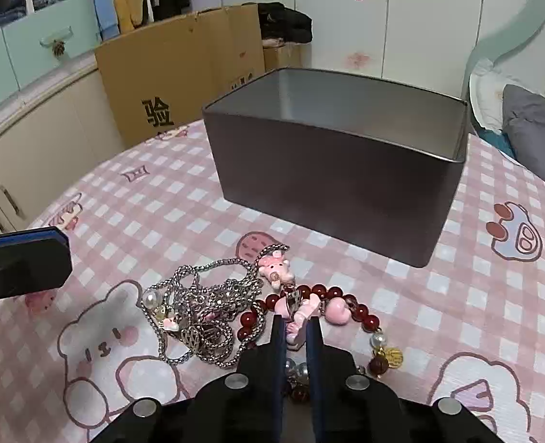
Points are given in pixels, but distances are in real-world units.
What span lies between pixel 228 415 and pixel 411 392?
0.08 m

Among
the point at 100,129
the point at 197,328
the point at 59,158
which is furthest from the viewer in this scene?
the point at 100,129

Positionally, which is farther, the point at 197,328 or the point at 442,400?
the point at 197,328

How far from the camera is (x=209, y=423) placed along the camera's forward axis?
0.06 m

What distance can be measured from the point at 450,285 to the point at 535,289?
0.202 ft

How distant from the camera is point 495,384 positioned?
9.1 centimetres

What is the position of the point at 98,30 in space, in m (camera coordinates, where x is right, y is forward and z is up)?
(-0.631, 0.767, 0.701)

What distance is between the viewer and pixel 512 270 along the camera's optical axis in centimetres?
13.3

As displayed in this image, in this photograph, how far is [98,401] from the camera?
0.11 m

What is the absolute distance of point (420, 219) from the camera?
0.415 ft

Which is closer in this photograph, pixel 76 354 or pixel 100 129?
pixel 76 354

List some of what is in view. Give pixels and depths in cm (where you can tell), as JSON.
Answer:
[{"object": "open grey metal tin", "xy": [338, 178], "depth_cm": 13.9}, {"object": "silver chain necklace", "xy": [203, 308]}, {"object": "dark red bead bracelet", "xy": [361, 312]}]

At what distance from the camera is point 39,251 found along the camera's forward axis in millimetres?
78

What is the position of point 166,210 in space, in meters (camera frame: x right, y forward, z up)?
(-0.076, 0.204, 0.009)

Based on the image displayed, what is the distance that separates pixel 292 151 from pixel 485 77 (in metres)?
1.26

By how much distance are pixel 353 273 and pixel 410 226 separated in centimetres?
3.9

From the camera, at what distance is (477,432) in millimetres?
44

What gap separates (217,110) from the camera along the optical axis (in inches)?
6.47
